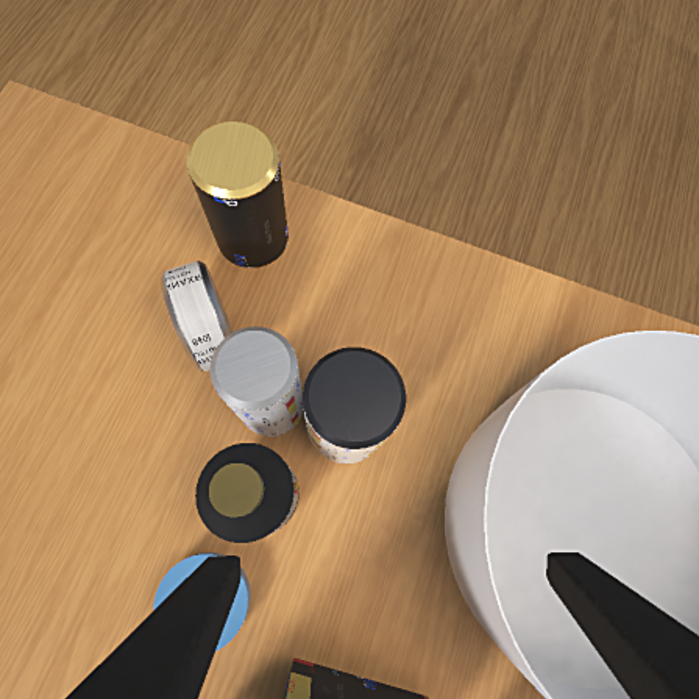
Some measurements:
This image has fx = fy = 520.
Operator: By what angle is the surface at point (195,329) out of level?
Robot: 34 degrees
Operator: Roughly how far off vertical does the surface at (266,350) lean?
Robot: 90 degrees
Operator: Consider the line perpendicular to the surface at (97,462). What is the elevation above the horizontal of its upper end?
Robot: 90 degrees
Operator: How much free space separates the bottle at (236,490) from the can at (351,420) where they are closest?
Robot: 25 mm
